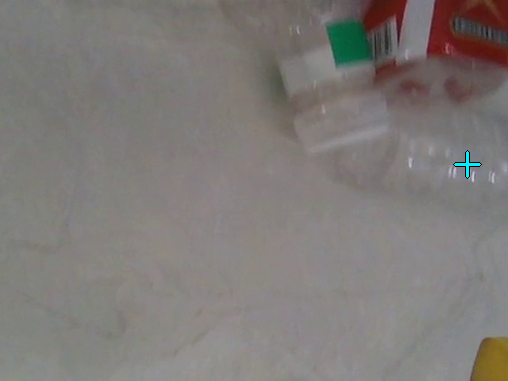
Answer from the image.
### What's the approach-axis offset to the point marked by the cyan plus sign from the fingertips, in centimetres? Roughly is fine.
Approx. 14 cm.

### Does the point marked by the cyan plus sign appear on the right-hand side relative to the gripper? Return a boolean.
true

